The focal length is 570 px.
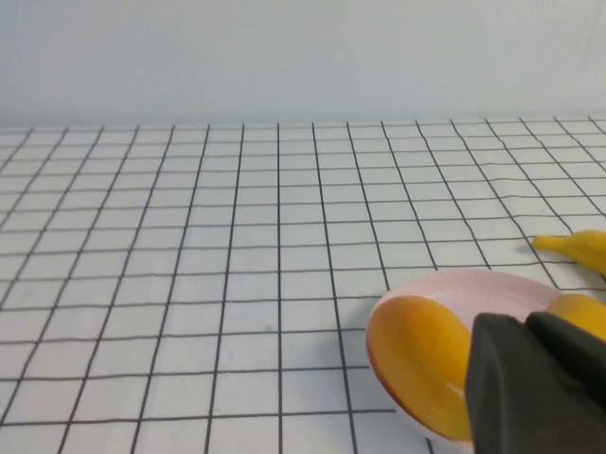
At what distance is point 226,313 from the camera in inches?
19.03

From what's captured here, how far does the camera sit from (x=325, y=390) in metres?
0.412

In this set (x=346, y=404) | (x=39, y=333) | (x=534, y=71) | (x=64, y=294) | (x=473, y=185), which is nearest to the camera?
(x=346, y=404)

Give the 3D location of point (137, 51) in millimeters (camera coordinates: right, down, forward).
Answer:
(-206, -235, 736)

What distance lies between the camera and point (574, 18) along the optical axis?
29.03 inches

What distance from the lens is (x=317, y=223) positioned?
1.947 feet

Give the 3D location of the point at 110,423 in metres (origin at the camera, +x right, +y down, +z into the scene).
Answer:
(-0.129, 0.130, 0.395)

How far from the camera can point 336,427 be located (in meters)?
0.386

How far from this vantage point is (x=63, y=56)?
0.738m

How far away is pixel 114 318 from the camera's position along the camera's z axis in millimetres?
483

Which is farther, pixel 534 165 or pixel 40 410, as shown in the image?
pixel 534 165

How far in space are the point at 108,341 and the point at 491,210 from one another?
401mm

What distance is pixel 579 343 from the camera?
0.313 ft

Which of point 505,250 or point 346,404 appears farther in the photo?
point 505,250

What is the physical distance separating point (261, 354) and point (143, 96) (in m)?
0.472

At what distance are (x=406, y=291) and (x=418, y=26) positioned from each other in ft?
1.349

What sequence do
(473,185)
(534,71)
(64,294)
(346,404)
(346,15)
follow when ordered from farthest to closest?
(534,71), (346,15), (473,185), (64,294), (346,404)

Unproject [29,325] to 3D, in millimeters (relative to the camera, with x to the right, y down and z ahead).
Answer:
(-223, 76, 477)

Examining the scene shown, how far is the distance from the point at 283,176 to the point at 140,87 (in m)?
0.248

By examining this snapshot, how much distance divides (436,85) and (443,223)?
281 mm

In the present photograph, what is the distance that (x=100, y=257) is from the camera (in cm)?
55.3

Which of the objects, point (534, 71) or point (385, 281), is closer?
point (385, 281)

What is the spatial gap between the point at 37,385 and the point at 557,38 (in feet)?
2.376
